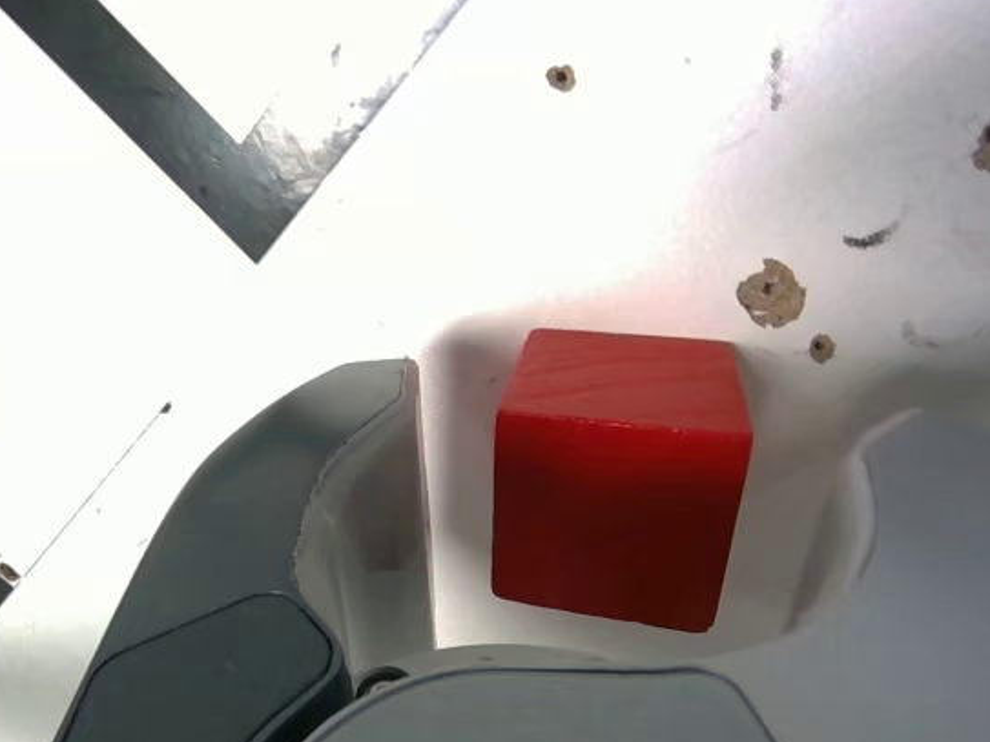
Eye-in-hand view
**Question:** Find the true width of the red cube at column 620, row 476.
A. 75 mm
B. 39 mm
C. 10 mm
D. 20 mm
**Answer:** B.

